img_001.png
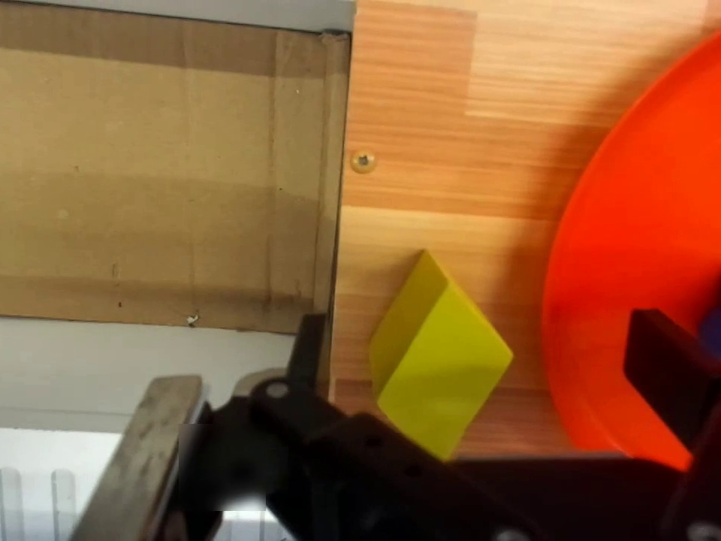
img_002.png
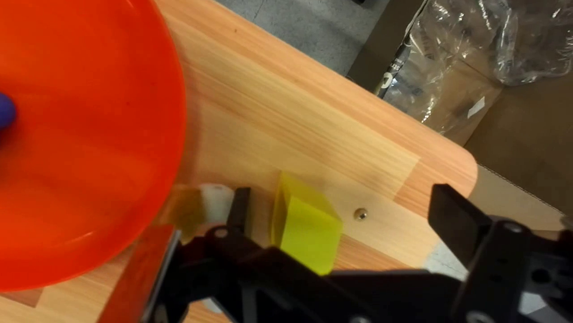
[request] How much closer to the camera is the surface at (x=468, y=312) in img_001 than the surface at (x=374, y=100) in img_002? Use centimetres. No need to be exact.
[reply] 4 cm
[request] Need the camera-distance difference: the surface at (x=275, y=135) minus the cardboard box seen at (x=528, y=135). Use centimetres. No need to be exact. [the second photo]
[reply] About -50 cm
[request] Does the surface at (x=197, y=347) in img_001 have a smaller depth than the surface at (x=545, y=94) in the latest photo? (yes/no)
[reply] Yes
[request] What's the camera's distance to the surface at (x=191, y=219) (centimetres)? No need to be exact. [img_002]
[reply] About 17 cm
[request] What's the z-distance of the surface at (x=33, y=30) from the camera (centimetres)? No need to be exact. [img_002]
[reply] About 15 cm
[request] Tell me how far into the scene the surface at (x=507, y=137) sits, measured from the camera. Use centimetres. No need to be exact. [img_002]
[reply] About 73 cm
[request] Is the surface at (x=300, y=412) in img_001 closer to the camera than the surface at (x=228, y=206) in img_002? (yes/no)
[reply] Yes
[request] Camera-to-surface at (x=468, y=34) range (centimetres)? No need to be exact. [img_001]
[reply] About 16 cm
